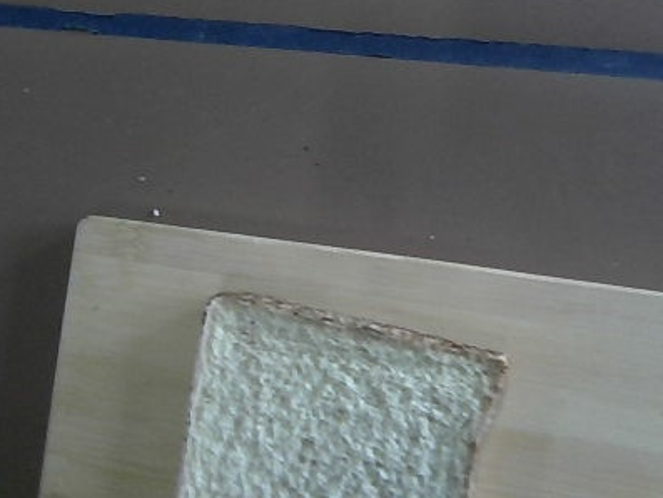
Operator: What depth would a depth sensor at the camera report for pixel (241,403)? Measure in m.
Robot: 0.296
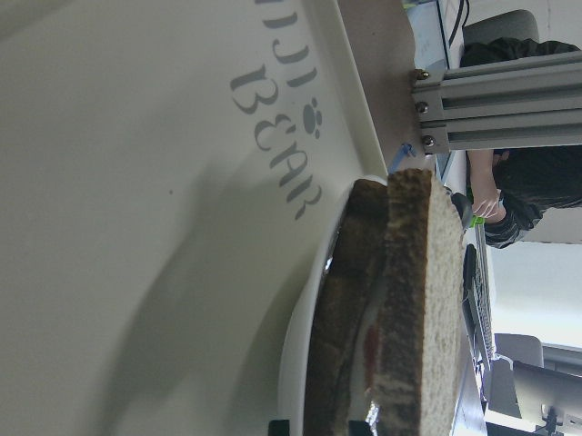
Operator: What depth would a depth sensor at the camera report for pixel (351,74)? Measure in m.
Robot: 0.233
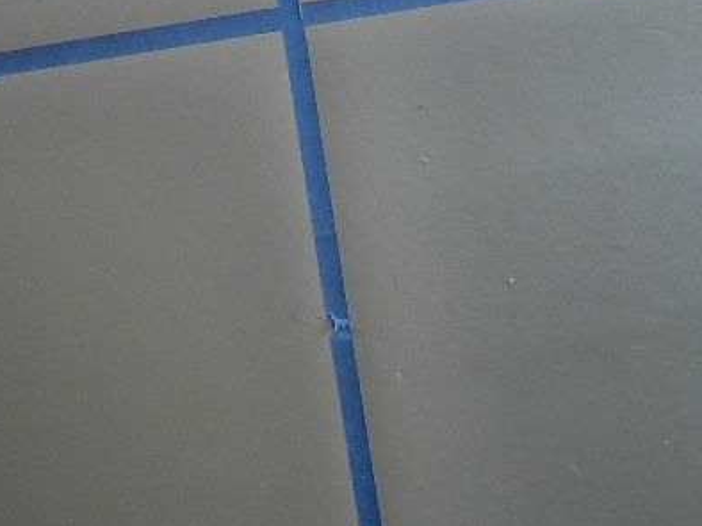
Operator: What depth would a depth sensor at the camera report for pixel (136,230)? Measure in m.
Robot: 0.354
